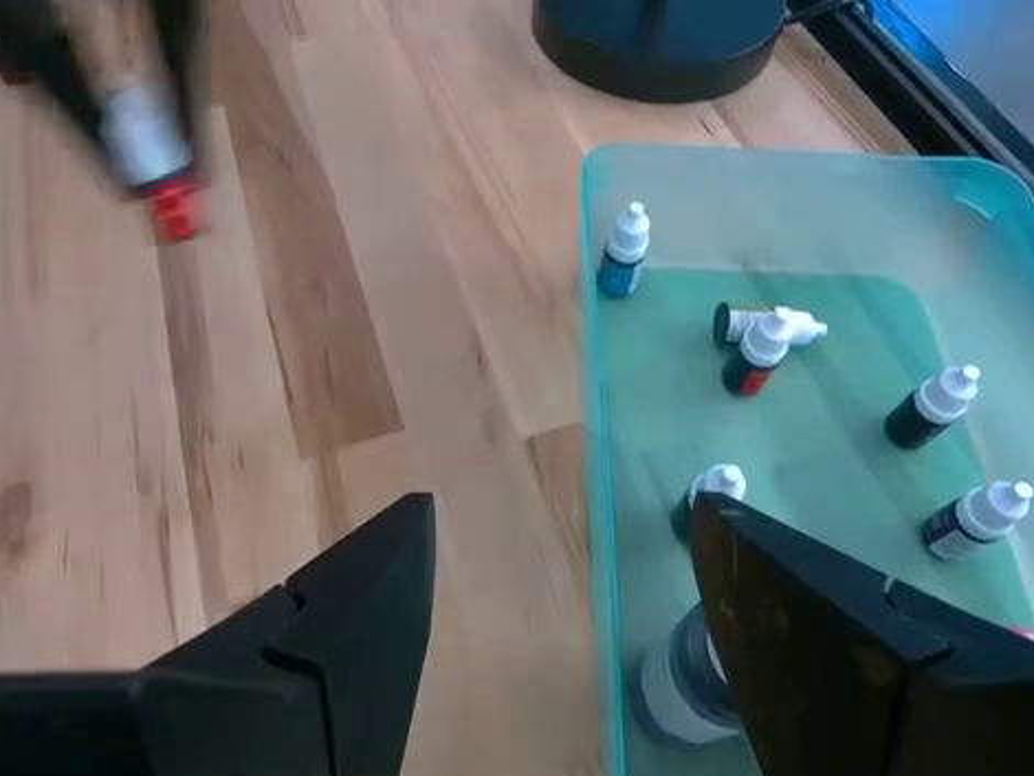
- Any idea how wide the bottle @ <980, 517> is in cm?
- 1.9 cm.
- What is the maximum extent of the bottle @ <980, 517> in cm?
- 4.5 cm.
- The bottle @ <980, 517> is how far from the camera in cm?
- 25.2 cm.
